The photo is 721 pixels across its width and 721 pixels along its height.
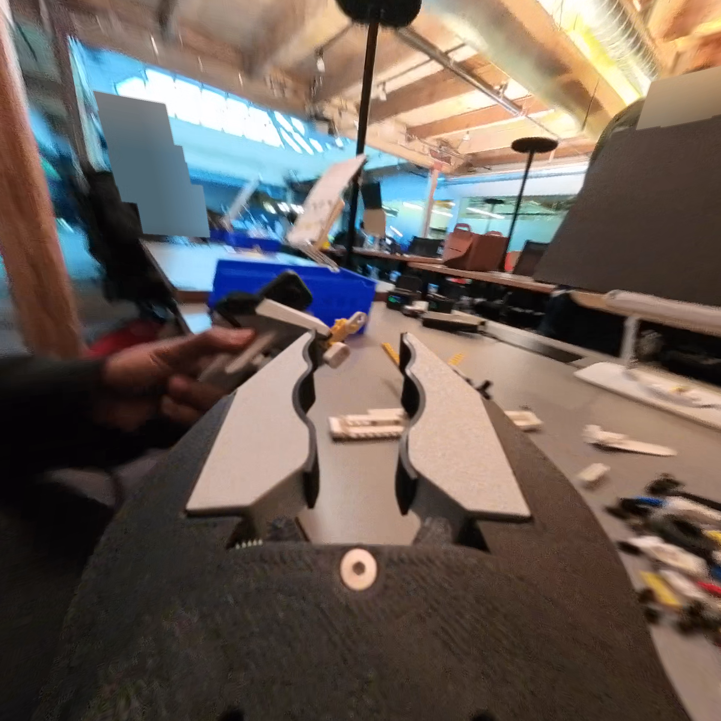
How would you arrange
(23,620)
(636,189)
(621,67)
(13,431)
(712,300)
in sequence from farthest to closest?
1. (621,67)
2. (636,189)
3. (712,300)
4. (13,431)
5. (23,620)

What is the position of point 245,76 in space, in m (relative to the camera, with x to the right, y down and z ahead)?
(-1.878, -4.615, 4.920)

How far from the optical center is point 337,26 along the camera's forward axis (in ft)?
12.860

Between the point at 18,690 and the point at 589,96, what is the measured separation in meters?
5.616

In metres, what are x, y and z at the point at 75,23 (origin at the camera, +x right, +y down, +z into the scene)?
(-3.632, -4.303, 3.858)

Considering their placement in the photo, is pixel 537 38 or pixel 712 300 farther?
pixel 537 38

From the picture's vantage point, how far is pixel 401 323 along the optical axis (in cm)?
72.1

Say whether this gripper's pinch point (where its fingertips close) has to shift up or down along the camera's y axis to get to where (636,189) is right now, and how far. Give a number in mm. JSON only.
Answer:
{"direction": "up", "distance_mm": 253}

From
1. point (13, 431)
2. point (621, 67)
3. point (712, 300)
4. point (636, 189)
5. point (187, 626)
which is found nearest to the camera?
point (187, 626)

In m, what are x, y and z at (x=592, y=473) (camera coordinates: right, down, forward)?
(0.202, 0.099, 0.264)

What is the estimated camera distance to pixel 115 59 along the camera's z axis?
4222 mm

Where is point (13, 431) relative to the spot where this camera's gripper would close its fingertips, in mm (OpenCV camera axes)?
(-232, 62, 50)

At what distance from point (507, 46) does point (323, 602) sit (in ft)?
13.684

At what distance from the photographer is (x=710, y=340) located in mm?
1543

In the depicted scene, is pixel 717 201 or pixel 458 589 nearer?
pixel 458 589

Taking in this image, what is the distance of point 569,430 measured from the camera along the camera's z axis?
1.129ft

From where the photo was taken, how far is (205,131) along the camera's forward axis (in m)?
4.937

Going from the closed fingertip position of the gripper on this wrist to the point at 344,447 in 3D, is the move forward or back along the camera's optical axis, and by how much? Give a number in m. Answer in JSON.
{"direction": "forward", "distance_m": 0.119}

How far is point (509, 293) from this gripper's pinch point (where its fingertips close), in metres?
2.073

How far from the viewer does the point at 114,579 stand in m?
0.052

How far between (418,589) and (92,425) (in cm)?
26.9

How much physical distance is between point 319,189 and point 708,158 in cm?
133.6

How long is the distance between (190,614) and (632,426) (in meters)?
0.489

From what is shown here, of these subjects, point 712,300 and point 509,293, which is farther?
point 509,293

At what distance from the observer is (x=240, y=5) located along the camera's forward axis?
12.458 ft

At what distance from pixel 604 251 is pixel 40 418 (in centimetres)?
70.1

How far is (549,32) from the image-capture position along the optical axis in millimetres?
2881
